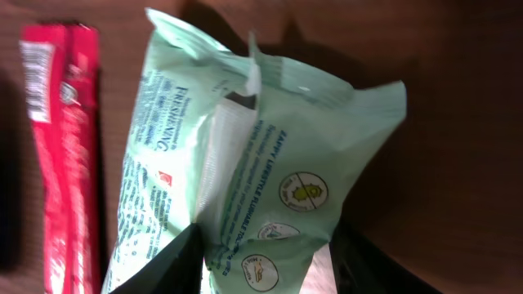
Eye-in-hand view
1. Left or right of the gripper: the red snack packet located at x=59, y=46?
left
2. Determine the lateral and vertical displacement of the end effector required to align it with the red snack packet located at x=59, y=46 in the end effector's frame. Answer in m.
left 0.083 metres; up 0.064 metres
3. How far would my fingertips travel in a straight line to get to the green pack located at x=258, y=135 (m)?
0.042 metres
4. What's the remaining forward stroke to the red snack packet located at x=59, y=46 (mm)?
44 millimetres
